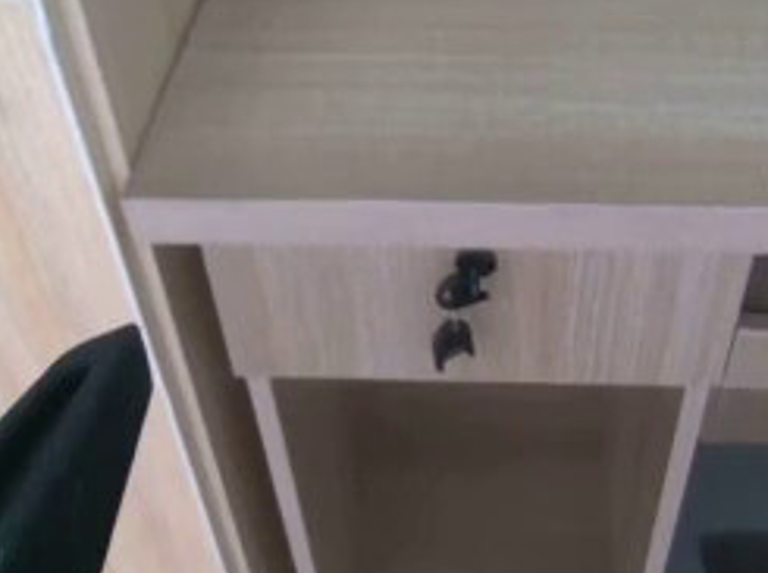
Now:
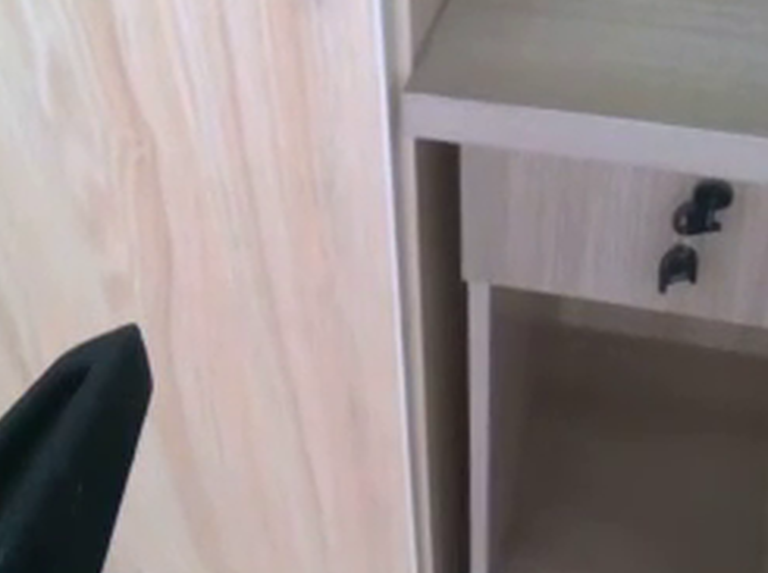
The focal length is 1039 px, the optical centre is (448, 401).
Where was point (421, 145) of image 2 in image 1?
[159, 251]
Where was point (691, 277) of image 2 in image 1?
[468, 348]
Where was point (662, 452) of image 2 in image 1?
[502, 487]
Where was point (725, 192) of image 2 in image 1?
[487, 260]
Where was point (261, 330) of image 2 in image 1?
hidden
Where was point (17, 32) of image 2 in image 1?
out of view
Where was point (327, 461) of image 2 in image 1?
out of view
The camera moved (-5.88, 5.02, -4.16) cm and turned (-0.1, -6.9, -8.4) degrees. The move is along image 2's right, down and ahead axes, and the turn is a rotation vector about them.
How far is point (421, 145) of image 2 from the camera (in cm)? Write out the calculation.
Same point in image 1: (159, 251)
Lens distortion: small
Without the rotation = (159, 251) rotated by (0.1, 6.9, 8.4) degrees = (314, 222)
Disparity in x = 314 - 421 = -107 px
Pixels from centre = 314 - 448 = -134 px
Depth = (focal length × move right - pixels from centre × move ahead) / disparity = (1039 × (-5.88) - (-134) × (-4.16)) / (-107) = (-6109.32 - 557.44) / (-107) = -6666.76 / (-107) = 62.3 cm
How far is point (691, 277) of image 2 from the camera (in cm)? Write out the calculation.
Same point in image 1: (468, 348)
Lens distortion: small
Without the rotation = (468, 348) rotated by (0.1, 6.9, 8.4) degrees = (601, 358)
Disparity in x = 601 - 691 = -90 px
Pixels from centre = 601 - 448 = 153 px
Depth = (focal length × move right - pixels from centre × move ahead) / disparity = (1039 × (-5.88) - 153 × (-4.16)) / (-90) = (-6109.32 - (-636.48)) / (-90) = -5472.84 / (-90) = 60.8 cm
